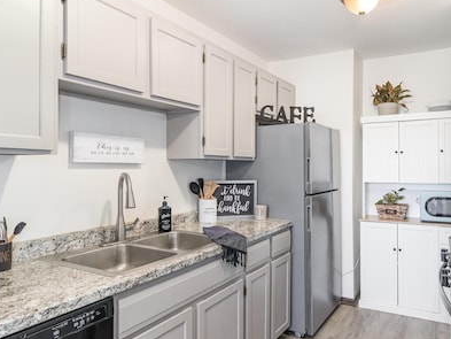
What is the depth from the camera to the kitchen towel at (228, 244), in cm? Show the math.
Edge pixels: (203, 232), (247, 253)
Real size parallel to the image plane ≈ 27.3 cm
Size in pixels = √((247 − 203)² + (253 − 232)²) = 49 px
Focal length ≈ 350 px
Distance = focal length × real size ÷ size in pixels = 350 × 27.3 ÷ 49 = 195.0 cm
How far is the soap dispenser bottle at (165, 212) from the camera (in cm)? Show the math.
Edge pixels: (165, 196), (165, 232)
Real size parallel to the image plane ≈ 23.9 cm
Size in pixels = 232 − 196 = 36 px
Distance = focal length × real size ÷ size in pixels = 350 × 23.9 ÷ 36 = 232.4 cm
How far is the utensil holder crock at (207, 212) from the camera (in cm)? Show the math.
Edge pixels: (207, 198), (207, 227)
Real size parallel to the image plane ≈ 21.3 cm
Size in pixels = 227 − 198 = 29 px
Distance = focal length × real size ÷ size in pixels = 350 × 21.3 ÷ 29 = 257.1 cm
